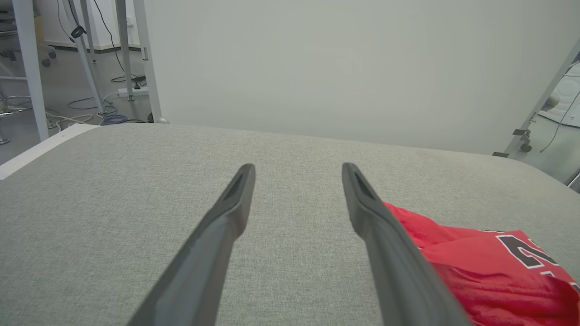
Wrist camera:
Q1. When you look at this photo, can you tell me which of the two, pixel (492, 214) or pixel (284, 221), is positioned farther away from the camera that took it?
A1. Pixel (492, 214)

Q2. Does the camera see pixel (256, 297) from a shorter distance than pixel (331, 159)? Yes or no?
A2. Yes

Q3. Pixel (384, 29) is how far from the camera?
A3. Approximately 569 mm

